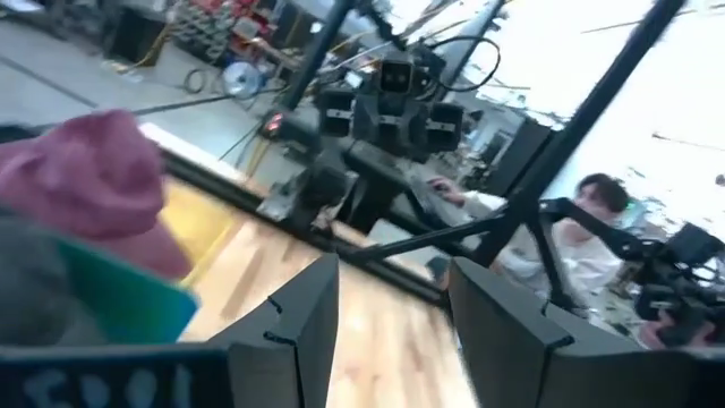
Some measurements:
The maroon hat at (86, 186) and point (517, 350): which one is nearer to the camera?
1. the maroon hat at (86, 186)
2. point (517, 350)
2

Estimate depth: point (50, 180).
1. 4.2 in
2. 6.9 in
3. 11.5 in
3

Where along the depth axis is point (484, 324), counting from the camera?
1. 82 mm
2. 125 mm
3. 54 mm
1

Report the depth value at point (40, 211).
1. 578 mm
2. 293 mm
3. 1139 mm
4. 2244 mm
2

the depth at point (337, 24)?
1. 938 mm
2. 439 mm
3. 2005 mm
1

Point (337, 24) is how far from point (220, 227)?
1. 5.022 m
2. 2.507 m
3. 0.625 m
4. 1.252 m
3

